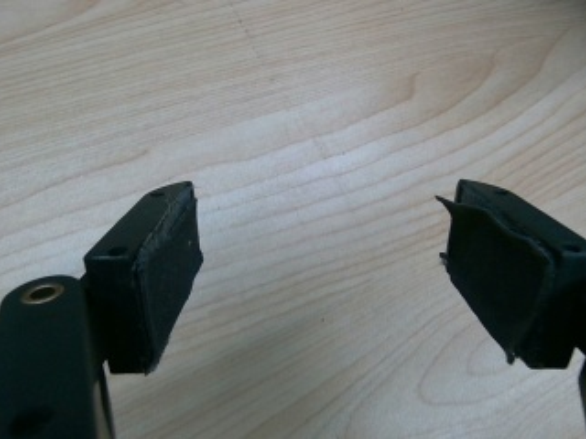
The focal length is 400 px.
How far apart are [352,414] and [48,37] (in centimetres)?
20.9

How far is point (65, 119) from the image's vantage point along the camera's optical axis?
0.17 metres

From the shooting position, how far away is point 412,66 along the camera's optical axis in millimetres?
203

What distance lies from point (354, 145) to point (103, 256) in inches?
5.13

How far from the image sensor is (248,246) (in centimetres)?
15.5

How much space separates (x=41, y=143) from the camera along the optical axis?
6.42 inches

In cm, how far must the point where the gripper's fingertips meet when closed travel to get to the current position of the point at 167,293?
4.5

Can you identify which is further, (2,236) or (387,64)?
(387,64)

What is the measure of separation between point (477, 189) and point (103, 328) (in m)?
0.09

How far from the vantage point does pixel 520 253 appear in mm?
77

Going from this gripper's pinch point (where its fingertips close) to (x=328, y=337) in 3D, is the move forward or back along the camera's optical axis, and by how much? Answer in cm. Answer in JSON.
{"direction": "forward", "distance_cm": 3.6}

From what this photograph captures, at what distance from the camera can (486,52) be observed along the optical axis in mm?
213

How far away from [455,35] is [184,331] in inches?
8.05

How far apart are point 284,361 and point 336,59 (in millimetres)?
146

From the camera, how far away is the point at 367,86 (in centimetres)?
19.4

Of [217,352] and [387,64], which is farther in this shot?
[387,64]

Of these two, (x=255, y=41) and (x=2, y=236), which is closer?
(x=2, y=236)

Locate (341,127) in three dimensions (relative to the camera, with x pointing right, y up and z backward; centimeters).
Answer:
(2.2, 4.2, -18.3)

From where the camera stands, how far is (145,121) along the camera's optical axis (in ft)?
0.57

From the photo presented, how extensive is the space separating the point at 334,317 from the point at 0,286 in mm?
118

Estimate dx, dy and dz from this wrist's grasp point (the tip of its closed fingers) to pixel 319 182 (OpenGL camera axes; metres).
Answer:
(0.005, 0.011, -0.062)

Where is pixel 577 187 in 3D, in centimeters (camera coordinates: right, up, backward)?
(13.4, 1.5, -18.3)

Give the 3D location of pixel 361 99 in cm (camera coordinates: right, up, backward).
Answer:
(3.3, 5.8, -19.1)

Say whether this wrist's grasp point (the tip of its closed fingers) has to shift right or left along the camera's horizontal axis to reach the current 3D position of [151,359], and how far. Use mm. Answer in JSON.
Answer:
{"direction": "left", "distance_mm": 34}

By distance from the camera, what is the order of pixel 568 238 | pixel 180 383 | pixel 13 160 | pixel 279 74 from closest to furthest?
1. pixel 568 238
2. pixel 180 383
3. pixel 13 160
4. pixel 279 74

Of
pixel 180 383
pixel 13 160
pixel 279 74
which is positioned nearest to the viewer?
pixel 180 383

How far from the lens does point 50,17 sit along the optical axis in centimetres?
19.0
